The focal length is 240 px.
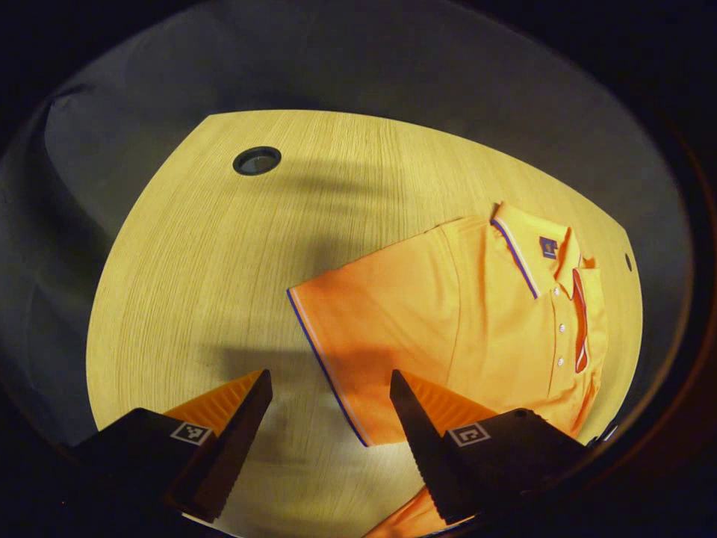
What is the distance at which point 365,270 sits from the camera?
199 mm

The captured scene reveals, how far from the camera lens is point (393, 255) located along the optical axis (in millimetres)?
209

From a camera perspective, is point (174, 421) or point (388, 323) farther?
point (388, 323)

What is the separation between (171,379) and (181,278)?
105mm

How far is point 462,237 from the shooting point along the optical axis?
22.7 cm

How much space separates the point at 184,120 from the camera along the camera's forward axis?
22.7 centimetres

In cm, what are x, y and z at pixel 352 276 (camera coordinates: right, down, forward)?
(-0.5, 0.7, 19.5)

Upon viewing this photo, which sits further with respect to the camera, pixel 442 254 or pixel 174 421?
pixel 442 254

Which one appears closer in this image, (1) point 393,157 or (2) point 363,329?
(2) point 363,329

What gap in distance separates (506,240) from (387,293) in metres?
0.162

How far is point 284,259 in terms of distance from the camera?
19.3cm

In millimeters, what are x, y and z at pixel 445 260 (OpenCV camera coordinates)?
(82, -9, 214)

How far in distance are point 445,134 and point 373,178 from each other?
195 millimetres

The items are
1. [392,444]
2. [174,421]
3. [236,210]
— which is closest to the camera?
[174,421]

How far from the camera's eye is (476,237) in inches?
9.04

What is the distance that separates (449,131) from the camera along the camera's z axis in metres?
0.303

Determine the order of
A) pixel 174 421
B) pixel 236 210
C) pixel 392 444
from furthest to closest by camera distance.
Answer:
1. pixel 236 210
2. pixel 392 444
3. pixel 174 421

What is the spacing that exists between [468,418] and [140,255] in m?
0.304

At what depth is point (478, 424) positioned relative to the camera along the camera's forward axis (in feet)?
0.231

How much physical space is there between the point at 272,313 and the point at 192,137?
0.320 metres

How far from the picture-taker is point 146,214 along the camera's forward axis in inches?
7.30

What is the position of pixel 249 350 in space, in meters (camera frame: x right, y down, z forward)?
(-0.082, 0.072, 0.160)

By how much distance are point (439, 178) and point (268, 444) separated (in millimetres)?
357
